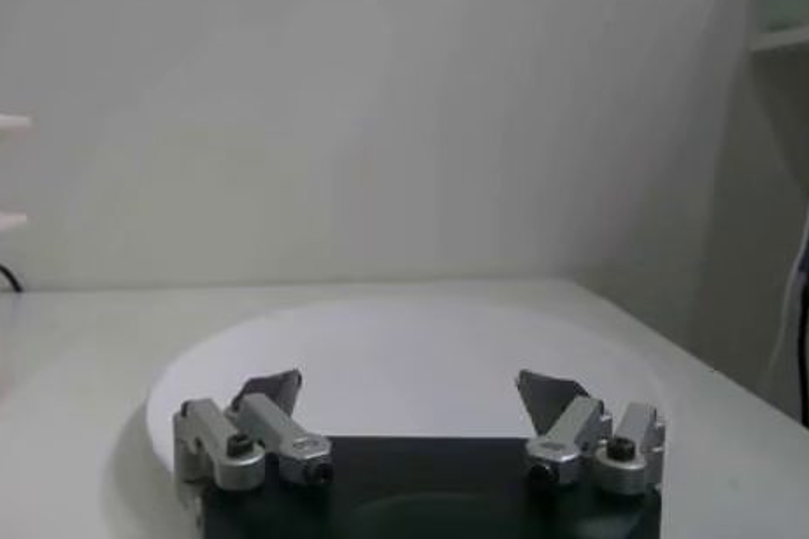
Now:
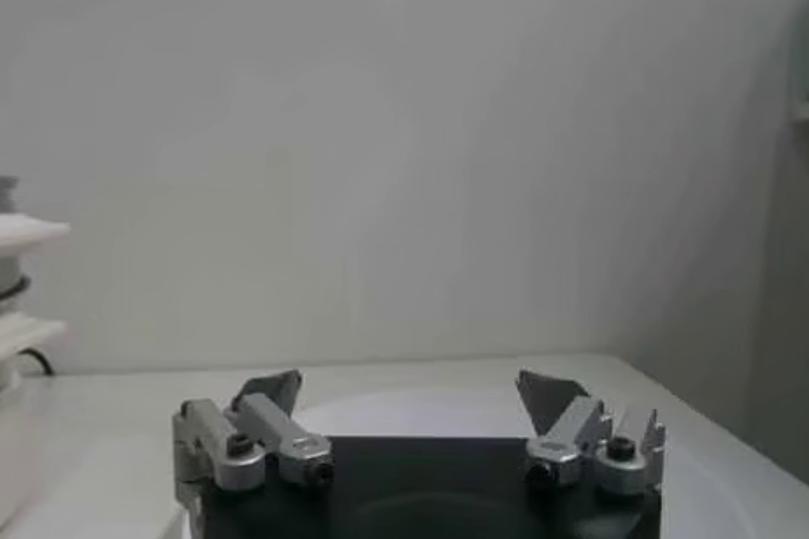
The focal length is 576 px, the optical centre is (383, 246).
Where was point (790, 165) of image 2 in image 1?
[744, 97]
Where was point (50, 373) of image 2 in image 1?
[17, 289]
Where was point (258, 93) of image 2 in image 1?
[223, 10]
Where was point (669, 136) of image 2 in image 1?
[630, 64]
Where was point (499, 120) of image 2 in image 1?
[464, 43]
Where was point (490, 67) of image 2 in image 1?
out of view
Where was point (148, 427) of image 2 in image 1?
[116, 334]
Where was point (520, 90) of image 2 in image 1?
[486, 13]
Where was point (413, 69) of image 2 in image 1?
out of view
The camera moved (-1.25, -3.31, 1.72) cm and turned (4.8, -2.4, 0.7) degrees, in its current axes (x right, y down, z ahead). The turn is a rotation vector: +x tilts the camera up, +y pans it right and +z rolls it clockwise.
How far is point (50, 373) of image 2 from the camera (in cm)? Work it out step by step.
In image 1: (17, 289)
Lens distortion: small
Corrected for the turn = (17, 289) rotated by (-4.8, 2.4, -0.7) degrees = (47, 341)
Disparity in y = 341 - 373 = -32 px
Pixels from centre = 341 - 246 = 95 px
Depth = (focal length × move down - pixels from centre × move ahead) / disparity = (576 × (-3.31) - 95 × 1.72) / (-32) = (-1906.56 - 163.4) / (-32) = -2069.96 / (-32) = 64.7 cm
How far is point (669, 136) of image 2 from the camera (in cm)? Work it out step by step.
In image 1: (630, 64)
Lens distortion: small
Corrected for the turn = (630, 64) rotated by (-4.8, 2.4, -0.7) degrees = (651, 110)
Disparity in y = 110 - 136 = -26 px
Pixels from centre = 110 - 246 = -136 px
Depth = (focal length × move down - pixels from centre × move ahead) / disparity = (576 × (-3.31) - (-136) × 1.72) / (-26) = (-1906.56 - (-233.92)) / (-26) = -1672.64 / (-26) = 64.3 cm
